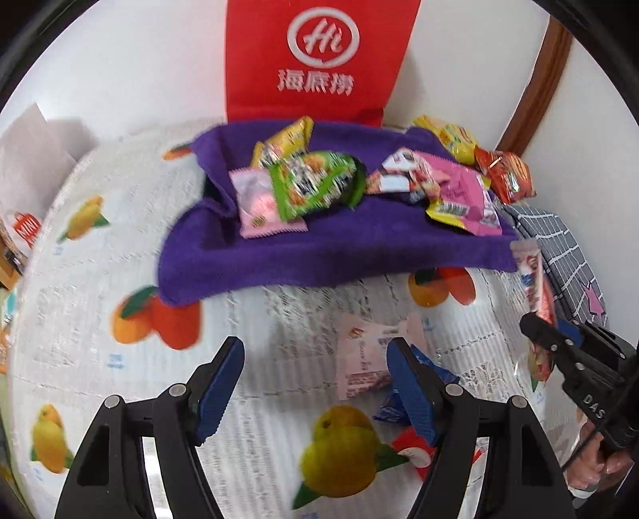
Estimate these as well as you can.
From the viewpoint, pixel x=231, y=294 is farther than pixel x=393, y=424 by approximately 3.1 cm.
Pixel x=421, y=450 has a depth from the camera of 10.7 cm.
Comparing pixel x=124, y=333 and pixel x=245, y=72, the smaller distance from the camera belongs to pixel x=124, y=333.
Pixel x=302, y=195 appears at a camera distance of 18.9 cm.
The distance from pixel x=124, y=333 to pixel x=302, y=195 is 17.8 cm.
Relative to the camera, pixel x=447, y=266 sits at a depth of 21.3 cm.
